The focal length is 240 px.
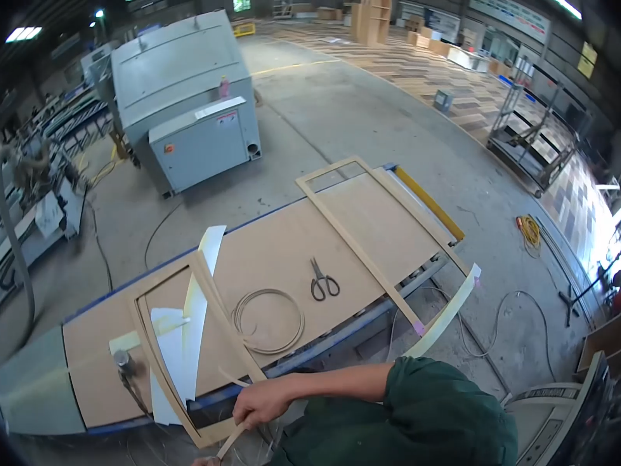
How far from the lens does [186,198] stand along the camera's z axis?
1.979m

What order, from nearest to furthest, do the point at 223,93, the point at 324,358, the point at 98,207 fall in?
the point at 324,358 < the point at 223,93 < the point at 98,207

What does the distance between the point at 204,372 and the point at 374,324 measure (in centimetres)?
104.3

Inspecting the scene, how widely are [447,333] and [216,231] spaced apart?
1604 millimetres

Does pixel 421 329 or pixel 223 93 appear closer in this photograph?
pixel 421 329

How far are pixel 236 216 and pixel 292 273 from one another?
1.065 meters

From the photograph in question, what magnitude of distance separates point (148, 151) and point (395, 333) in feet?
7.484

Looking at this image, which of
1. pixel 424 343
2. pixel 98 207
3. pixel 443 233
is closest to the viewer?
pixel 424 343

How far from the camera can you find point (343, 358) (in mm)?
1282

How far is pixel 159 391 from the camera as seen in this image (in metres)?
0.659

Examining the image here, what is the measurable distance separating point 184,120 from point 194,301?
124.8cm

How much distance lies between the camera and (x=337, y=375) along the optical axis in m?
0.373

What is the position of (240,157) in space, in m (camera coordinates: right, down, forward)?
(-0.587, -0.634, 1.884)

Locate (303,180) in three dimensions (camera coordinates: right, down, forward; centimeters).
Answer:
(-3.9, -28.7, 128.8)

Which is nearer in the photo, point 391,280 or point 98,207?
point 391,280

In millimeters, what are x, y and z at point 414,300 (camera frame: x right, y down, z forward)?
(786, 513, 1638)

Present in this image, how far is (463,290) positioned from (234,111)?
1.834 m

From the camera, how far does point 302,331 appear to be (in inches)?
33.66

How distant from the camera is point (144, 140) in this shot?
1.408 metres

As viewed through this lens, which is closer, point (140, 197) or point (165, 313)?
point (165, 313)

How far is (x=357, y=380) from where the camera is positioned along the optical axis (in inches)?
14.25

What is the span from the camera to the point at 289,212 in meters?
1.130

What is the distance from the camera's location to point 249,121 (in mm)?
1733
